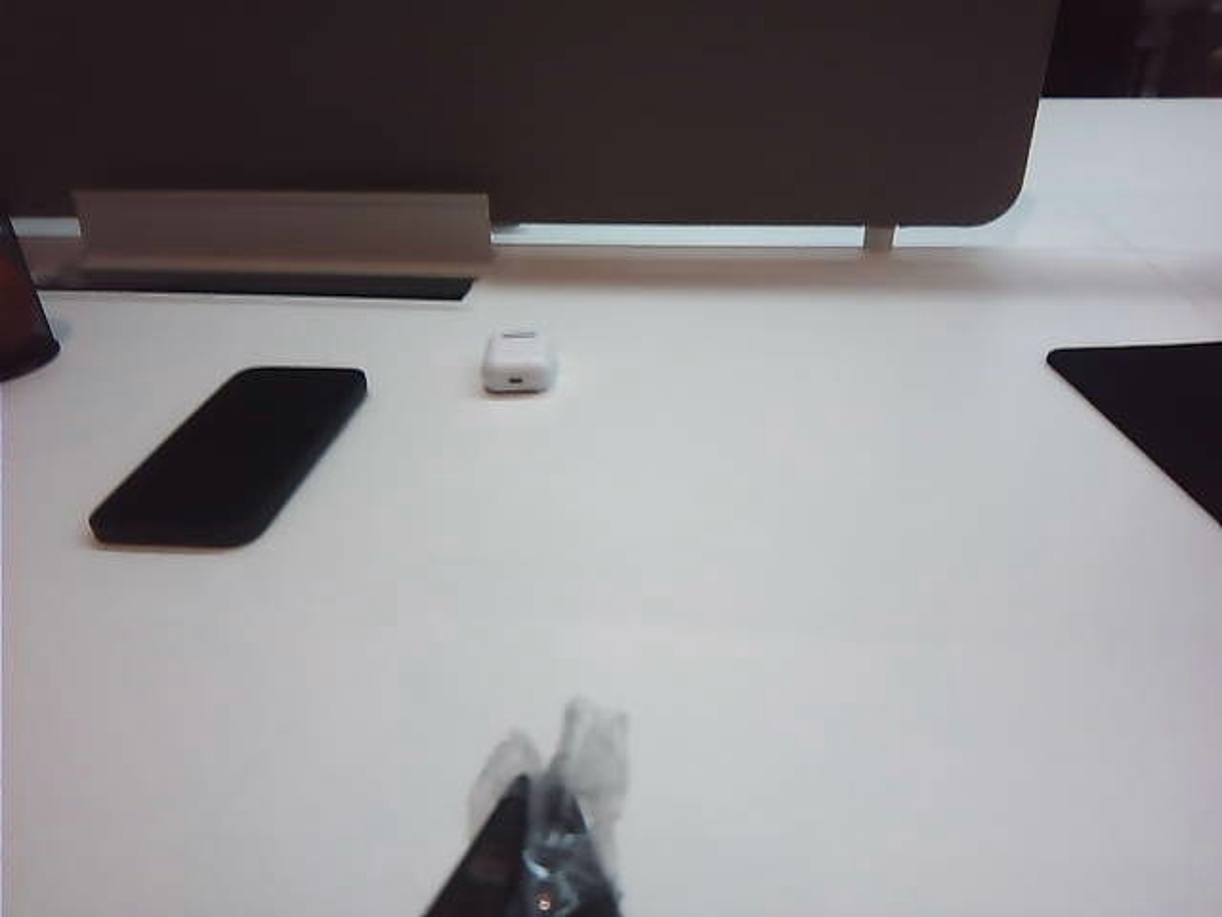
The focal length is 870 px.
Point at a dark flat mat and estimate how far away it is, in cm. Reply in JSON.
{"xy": [1156, 409], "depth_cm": 47.3}
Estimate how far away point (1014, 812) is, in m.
0.265
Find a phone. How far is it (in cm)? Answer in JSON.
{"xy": [235, 457], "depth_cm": 44.1}
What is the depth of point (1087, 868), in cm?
24.9
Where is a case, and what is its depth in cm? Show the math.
Location: (518, 362)
Opposite edges: (482, 362), (554, 362)
Size in the image = 554 - 482 = 72 px
Actual size ≈ 4.3 cm
Distance from the camera = focal length · actual size / size in the image = 870 · 4.3 / 72 = 52.0 cm
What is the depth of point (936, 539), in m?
0.383
